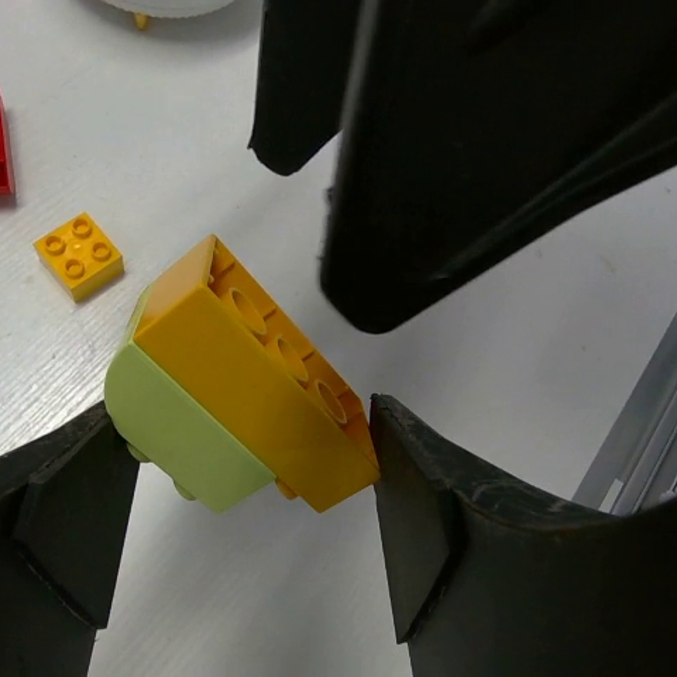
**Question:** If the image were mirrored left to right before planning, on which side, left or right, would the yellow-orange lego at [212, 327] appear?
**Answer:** Right.

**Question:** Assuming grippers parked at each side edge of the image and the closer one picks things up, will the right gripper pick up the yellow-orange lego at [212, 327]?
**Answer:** No.

